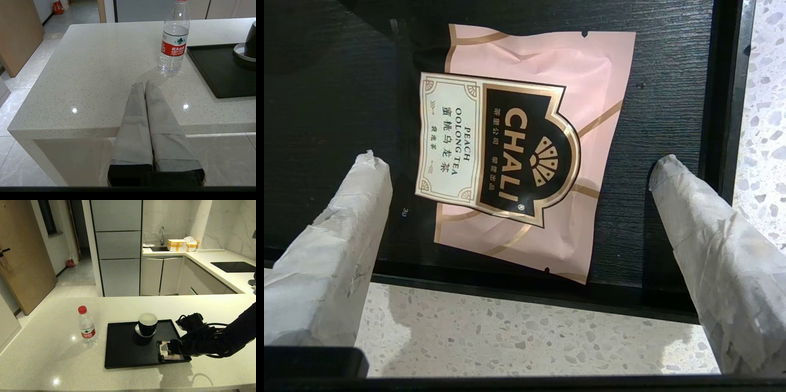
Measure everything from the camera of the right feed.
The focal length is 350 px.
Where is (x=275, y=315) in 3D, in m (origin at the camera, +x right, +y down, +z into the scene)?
(-0.046, 0.022, 0.061)

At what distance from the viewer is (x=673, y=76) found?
0.124 metres

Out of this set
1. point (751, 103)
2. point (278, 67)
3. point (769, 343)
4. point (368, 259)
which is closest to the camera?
point (769, 343)

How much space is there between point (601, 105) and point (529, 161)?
31mm

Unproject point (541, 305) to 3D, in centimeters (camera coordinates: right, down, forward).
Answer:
(0.7, 4.9, 15.7)

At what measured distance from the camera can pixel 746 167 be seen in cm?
12.9

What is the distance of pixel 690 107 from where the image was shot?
125 millimetres

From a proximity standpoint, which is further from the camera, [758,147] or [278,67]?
[278,67]

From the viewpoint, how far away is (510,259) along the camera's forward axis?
0.148 meters

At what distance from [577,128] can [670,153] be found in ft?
0.114

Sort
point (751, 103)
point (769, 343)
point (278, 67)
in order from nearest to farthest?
1. point (769, 343)
2. point (751, 103)
3. point (278, 67)

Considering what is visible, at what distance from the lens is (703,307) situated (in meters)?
0.091

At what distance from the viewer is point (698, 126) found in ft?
0.414

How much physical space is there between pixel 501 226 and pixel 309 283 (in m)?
0.082

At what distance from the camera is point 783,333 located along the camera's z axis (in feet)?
0.219

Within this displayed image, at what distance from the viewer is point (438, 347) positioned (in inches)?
6.86

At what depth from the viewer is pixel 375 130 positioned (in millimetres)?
152

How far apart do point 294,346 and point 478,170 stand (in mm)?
91

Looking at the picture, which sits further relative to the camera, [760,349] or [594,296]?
[594,296]

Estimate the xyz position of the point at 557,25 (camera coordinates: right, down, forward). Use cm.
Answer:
(1.2, -6.1, 12.7)

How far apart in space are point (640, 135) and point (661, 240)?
1.59 inches

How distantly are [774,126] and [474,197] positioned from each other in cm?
10.8
